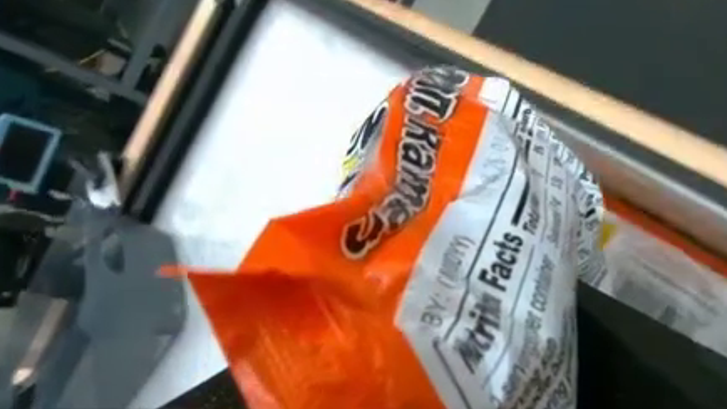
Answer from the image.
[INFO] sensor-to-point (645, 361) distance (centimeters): 7
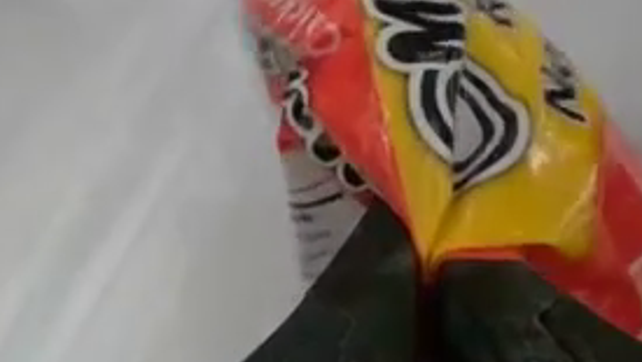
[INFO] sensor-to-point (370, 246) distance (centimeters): 9
